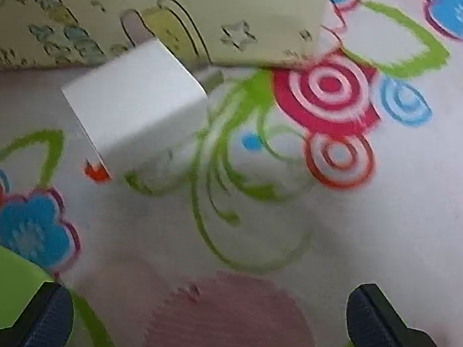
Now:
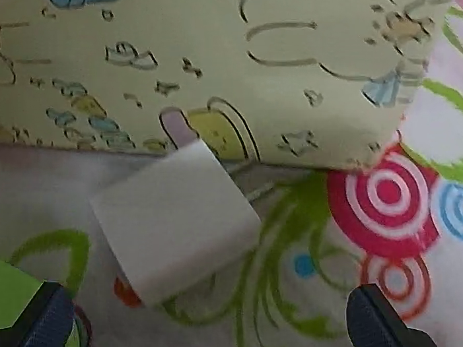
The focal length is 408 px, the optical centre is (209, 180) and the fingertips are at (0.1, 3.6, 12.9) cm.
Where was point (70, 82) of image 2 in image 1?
out of view
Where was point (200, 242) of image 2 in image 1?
[154, 109]
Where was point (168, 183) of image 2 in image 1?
[129, 69]
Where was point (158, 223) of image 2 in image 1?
[119, 98]
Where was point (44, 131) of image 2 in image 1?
[27, 49]
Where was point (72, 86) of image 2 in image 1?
out of view
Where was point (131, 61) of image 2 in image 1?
out of view
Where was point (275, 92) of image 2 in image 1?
out of view
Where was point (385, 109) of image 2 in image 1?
out of view
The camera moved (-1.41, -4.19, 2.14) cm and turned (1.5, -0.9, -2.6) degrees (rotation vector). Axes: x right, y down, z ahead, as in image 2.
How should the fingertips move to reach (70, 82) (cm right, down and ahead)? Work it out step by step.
Match in image 1: out of view, so can't triangulate
Depth by eye ≈ 12.3 cm
Right of the camera ≈ -4.5 cm
Down from the camera ≈ -3.2 cm
Offset = (right, down, depth) − fingertips = (-4.5, -3.2, 12.3) − (0.1, 3.6, 12.9) = (-4.6, -6.8, -0.6) cm
Between the fingers? no
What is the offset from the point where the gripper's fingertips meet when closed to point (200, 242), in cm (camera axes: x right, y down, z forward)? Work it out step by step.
Match in image 1: (154, 109)
Lens distortion: small
Without the rotation = (154, 109) rotated by (-1.5, 0.9, 2.6) degrees = (164, 118)
Disparity in y = 118 − 242 = -124 px
Pixels from centre = 118 − 180 = -62 px
Depth = (focal length × move down − pixels from centre × move ahead) ÷ disparity = (408 × (-4.19) − (-62) × 2.14) ÷ (-124) = (-1709.52 − (-132.68)) ÷ (-124) = -1576.84 ÷ (-124) = 12.7 cm
Right of the camera = (x − centre x) × depth ÷ focal length = (200 − 209) × 12.7 ÷ 408 = -0.3 cm
Down from the camera = (y − centre y) × depth ÷ focal length = (242 − 180) × 12.7 ÷ 408 = 1.9 cm
Offset = (right, down, depth) − fingertips = (-0.3, 1.9, 12.7) − (0.1, 3.6, 12.9) = (-0.4, -1.7, -0.2) cm
Between the fingers? maybe
